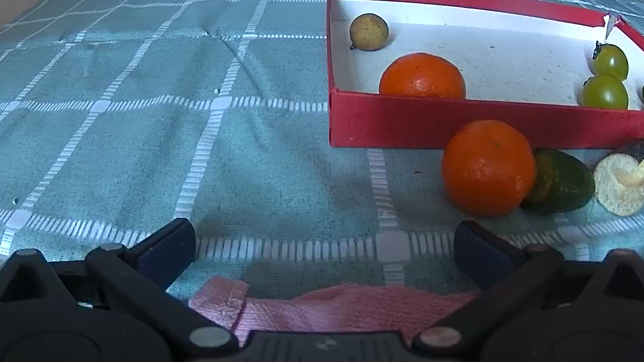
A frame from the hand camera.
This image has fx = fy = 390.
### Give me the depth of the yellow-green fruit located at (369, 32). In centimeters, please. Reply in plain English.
Relative to the camera, the yellow-green fruit located at (369, 32) sits at a depth of 28.1 cm.

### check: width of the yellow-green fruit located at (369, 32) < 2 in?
yes

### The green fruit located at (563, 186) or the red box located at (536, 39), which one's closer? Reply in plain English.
Comparing how far the red box located at (536, 39) and the green fruit located at (563, 186) are from the camera, the nearer is the green fruit.

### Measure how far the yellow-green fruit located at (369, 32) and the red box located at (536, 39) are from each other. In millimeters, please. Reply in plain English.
Straight-line distance, the yellow-green fruit located at (369, 32) to the red box located at (536, 39): 182 mm.

